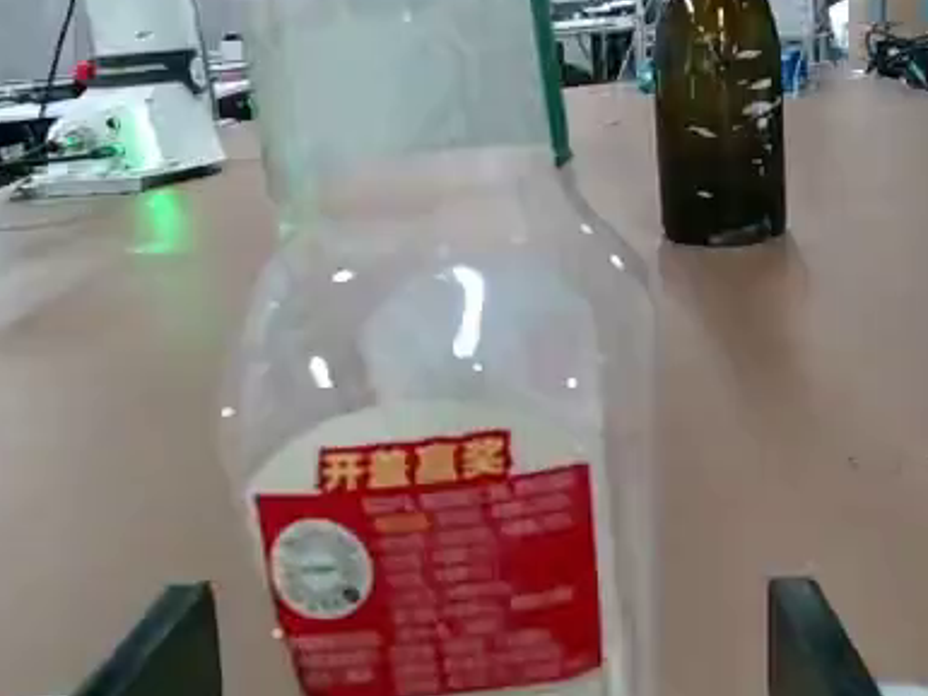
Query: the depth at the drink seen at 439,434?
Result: about 10.7 centimeters
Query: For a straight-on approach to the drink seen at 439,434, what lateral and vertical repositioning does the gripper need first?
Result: left by 0.4 centimeters, up by 4.0 centimeters
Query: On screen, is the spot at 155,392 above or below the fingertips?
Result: above
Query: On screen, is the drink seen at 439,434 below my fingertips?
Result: no
